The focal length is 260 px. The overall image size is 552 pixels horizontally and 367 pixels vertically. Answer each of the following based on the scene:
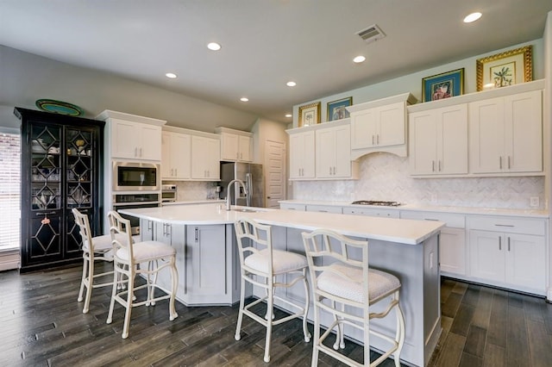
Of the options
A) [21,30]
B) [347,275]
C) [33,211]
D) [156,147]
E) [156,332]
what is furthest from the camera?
[156,147]

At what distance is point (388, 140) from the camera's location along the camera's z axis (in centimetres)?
402

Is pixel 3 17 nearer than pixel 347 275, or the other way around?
pixel 347 275

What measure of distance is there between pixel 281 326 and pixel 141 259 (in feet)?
4.49

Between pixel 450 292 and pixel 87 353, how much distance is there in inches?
141

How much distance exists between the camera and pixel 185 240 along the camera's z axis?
2.66 meters

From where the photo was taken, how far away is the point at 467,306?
8.64ft

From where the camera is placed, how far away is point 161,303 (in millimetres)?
2676

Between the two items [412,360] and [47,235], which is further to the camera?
[47,235]

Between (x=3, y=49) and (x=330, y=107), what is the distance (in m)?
5.05

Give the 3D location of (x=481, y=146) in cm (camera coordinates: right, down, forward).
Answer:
(267, -49, 332)

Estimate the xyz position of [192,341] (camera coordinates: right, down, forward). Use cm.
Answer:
(-67, 126, 205)

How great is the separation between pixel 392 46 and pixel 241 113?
3.81 metres

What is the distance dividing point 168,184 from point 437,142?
15.9ft

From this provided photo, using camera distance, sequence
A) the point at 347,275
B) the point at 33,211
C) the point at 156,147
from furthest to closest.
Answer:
the point at 156,147 → the point at 33,211 → the point at 347,275

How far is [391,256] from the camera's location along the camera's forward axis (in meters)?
1.87

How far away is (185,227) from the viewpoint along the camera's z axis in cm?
266

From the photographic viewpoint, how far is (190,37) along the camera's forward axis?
310 cm

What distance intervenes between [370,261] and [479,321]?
4.44ft

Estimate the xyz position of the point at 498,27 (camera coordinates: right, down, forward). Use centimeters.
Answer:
(253, -177, 291)

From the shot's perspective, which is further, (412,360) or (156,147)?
(156,147)

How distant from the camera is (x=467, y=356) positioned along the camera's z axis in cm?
187

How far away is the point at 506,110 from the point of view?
315 cm
